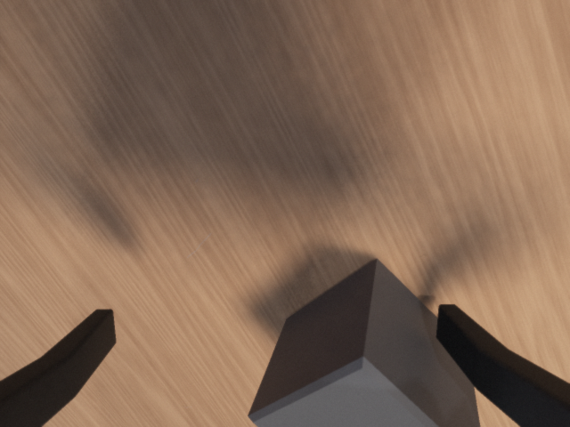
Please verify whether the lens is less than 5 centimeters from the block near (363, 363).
no
